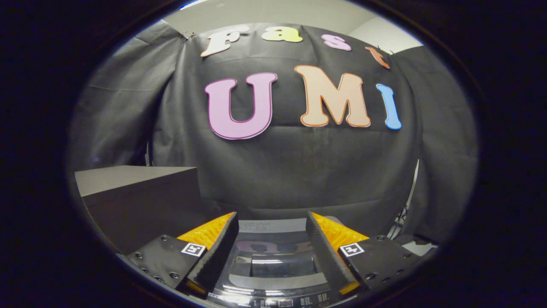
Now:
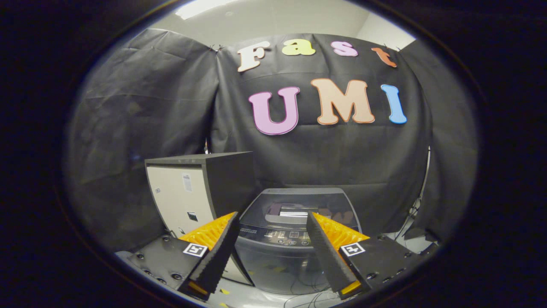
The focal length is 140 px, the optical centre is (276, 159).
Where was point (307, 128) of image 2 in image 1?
[284, 132]
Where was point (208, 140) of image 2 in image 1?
[150, 144]
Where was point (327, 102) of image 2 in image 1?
[316, 96]
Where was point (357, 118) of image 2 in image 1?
[351, 120]
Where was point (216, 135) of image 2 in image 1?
[159, 139]
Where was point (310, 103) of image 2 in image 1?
[291, 96]
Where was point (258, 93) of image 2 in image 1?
[219, 81]
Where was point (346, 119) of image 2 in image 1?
[338, 120]
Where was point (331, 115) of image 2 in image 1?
[320, 114]
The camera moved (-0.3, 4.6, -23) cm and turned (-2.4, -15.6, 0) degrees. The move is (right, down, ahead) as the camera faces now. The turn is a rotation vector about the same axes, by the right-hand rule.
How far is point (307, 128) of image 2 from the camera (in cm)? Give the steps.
Same point in image 1: (284, 132)
Lens distortion: too large to triangulate
Depth by eye ≈ 68.5 cm
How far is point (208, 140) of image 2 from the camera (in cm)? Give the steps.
Same point in image 1: (150, 144)
Lens distortion: too large to triangulate
Depth by eye ≈ 80.4 cm
